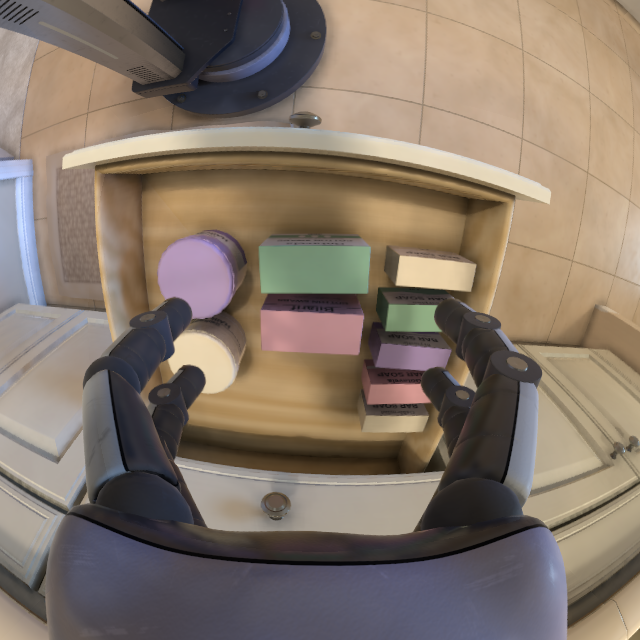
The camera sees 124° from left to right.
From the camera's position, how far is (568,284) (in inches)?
31.74

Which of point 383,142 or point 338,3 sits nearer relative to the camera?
point 383,142

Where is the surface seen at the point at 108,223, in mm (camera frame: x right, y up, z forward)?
(-223, 102, 244)

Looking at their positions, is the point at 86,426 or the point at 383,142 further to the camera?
the point at 383,142

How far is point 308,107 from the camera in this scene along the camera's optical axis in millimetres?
610

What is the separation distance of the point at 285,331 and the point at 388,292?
130 mm

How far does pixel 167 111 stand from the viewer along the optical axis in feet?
1.935

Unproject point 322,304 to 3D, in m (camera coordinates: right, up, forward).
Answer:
(0.003, 0.016, 0.301)

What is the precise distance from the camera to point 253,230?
0.323 m

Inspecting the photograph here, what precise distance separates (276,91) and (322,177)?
0.478 m

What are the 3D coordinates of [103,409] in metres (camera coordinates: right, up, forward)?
(-0.049, -0.020, 0.052)

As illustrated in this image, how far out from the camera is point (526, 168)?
0.655m

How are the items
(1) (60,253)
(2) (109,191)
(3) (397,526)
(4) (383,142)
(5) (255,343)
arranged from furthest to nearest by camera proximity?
(1) (60,253), (5) (255,343), (3) (397,526), (2) (109,191), (4) (383,142)

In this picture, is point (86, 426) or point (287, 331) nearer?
point (86, 426)

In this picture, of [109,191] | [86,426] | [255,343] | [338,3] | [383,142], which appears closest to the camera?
[86,426]

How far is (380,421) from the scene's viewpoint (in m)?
0.369

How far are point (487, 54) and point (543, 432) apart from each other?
98.7cm

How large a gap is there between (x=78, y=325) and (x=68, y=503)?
53.7 centimetres

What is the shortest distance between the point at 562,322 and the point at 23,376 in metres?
1.618

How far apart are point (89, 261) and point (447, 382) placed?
1045mm

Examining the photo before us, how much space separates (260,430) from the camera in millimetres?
451

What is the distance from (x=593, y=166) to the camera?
2.032ft

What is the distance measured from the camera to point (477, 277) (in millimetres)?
292
